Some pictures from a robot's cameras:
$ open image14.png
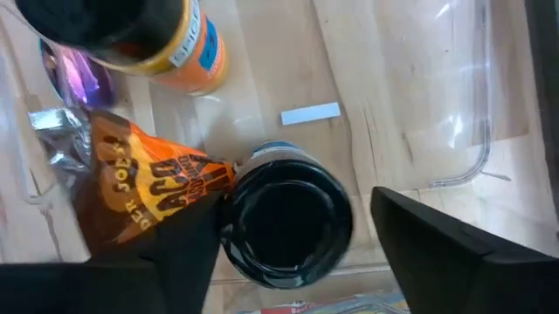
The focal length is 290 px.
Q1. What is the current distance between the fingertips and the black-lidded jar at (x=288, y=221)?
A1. around 19 mm

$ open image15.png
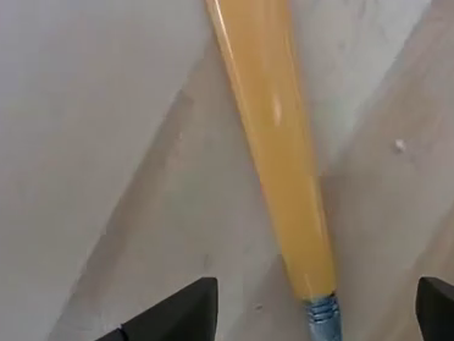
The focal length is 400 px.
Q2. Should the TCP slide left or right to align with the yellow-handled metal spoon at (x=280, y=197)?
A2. left

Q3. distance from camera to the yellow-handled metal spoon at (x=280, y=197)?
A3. around 108 mm

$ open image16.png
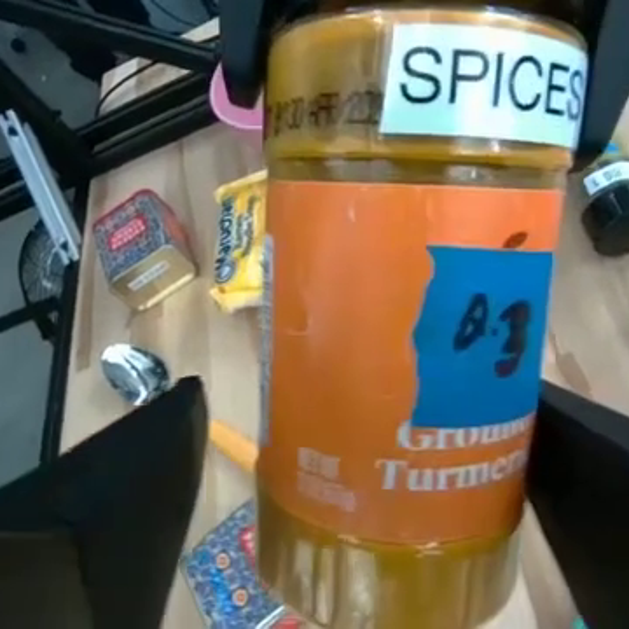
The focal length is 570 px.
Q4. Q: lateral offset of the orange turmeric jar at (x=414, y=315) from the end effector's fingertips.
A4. 2 mm right

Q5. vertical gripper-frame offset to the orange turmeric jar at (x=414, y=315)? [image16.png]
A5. 29 mm up

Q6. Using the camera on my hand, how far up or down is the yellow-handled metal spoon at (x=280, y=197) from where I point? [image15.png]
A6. 25 mm up

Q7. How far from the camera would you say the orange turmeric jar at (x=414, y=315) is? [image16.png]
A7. around 73 mm

